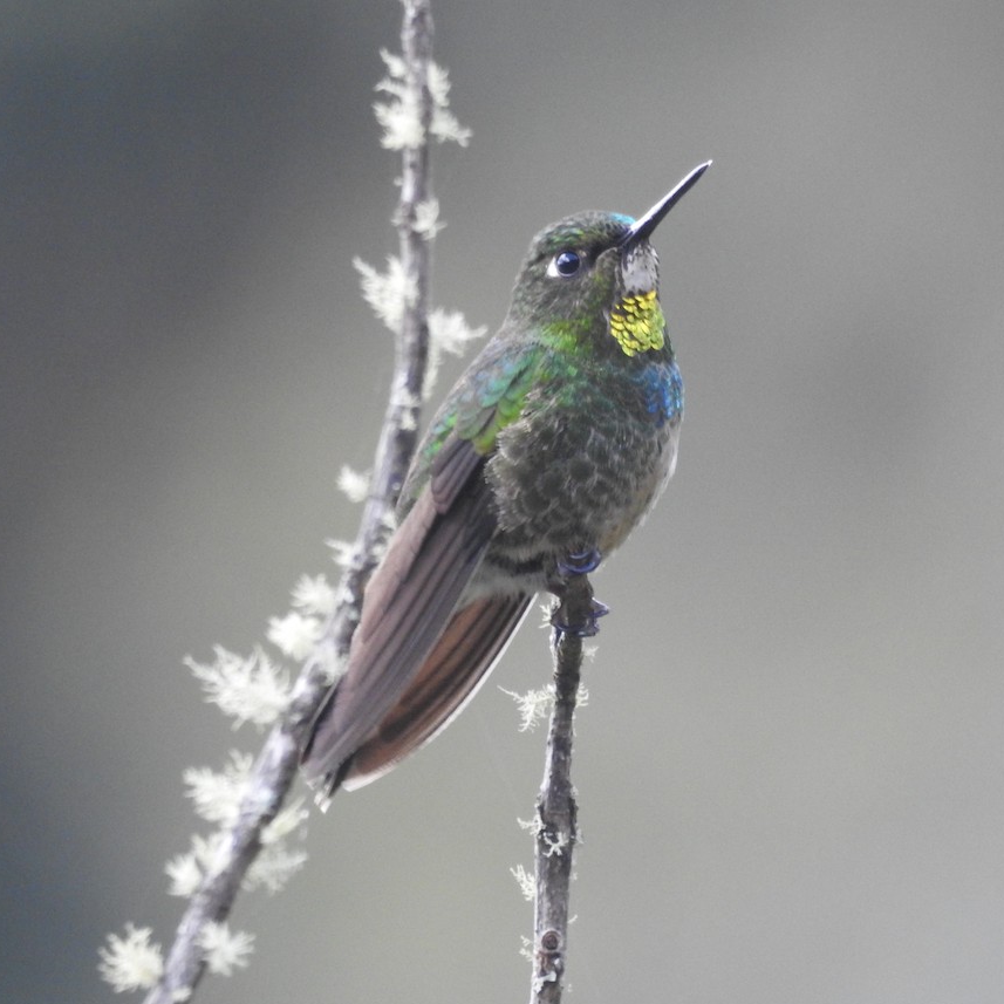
- the hummingbird size along longest axis (metres): 0.11
- the hummingbird measured width (metres): 0.03
